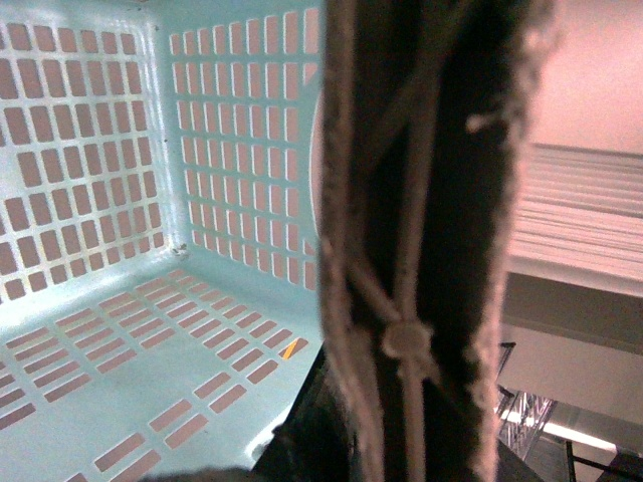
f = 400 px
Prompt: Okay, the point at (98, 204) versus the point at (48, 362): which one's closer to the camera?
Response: point at (48, 362)

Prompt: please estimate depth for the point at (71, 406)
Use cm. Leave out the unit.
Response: 22.8

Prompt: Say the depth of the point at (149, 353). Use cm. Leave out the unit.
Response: 26.5

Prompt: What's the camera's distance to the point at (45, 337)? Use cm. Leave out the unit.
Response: 27.1

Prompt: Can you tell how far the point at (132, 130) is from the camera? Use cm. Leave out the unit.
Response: 29.7

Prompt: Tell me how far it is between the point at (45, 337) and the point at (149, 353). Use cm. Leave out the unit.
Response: 7.5

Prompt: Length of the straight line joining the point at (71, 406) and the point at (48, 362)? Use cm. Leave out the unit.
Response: 4.4

